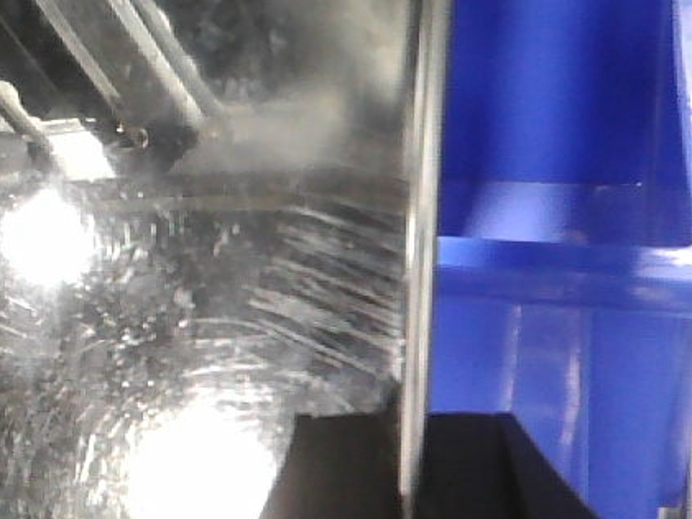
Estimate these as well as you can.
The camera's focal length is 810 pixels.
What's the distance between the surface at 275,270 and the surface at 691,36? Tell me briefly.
That's roughly 279 millimetres.
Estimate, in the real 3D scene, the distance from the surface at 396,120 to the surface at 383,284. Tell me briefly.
Estimated: 35 millimetres.
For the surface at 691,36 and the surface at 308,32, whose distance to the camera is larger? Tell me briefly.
The more distant is the surface at 691,36.
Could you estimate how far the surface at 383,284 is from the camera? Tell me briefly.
Roughly 155 millimetres from the viewpoint.
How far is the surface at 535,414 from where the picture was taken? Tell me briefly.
Estimated at 304 millimetres.
